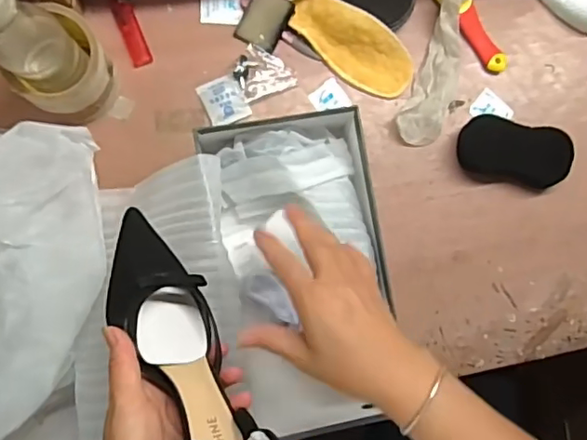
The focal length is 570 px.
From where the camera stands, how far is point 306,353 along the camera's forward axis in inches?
16.20

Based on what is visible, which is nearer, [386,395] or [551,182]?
[386,395]

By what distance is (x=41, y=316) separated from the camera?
0.486 m

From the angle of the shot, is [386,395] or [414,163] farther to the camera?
[414,163]

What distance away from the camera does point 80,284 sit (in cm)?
50.9

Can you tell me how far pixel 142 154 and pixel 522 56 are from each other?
1.453 feet

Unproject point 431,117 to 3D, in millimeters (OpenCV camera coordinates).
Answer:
(153, -113, 627)

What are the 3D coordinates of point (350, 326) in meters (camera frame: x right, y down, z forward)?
(0.040, 0.074, 0.393)

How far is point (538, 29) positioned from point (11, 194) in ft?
1.904

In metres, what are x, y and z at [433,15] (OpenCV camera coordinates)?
(0.157, -0.229, 0.638)

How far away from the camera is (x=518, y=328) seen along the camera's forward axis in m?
0.621

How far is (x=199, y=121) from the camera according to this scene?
61.9 centimetres

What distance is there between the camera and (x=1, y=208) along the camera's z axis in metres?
0.492

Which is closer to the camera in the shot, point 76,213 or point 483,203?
point 76,213

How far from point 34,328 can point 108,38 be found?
1.026ft

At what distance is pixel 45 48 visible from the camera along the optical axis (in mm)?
528

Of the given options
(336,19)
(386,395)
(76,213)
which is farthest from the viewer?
(336,19)

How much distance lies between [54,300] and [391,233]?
334mm

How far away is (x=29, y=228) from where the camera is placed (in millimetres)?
502

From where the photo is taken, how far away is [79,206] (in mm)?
531

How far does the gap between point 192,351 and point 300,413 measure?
181 mm

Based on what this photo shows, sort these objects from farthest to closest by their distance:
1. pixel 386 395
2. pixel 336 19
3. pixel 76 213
pixel 336 19
pixel 76 213
pixel 386 395

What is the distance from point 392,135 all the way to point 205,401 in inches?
14.12
